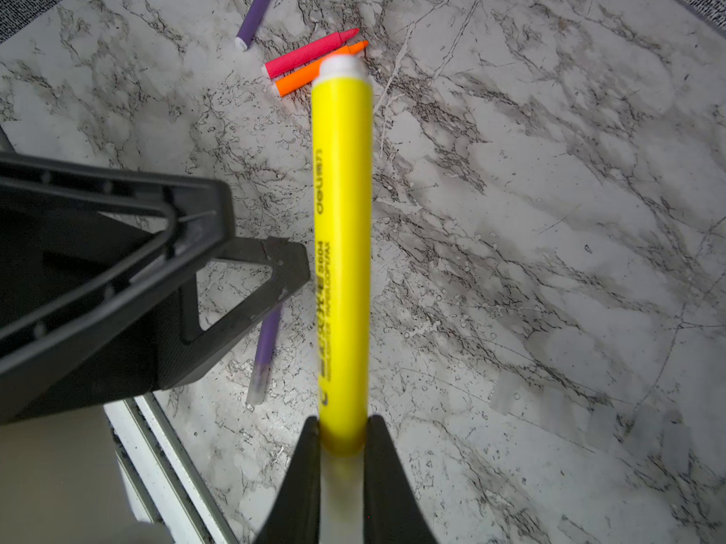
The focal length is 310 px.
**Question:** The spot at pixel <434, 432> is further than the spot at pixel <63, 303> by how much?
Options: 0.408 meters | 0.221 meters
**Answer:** 0.221 meters

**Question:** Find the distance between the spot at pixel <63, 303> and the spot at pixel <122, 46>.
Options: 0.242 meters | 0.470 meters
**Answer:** 0.470 meters

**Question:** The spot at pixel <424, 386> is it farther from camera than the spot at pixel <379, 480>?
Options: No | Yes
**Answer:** Yes

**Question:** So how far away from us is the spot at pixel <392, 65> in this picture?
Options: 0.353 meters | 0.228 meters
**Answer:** 0.353 meters

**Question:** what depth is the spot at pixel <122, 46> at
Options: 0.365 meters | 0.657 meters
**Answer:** 0.365 meters

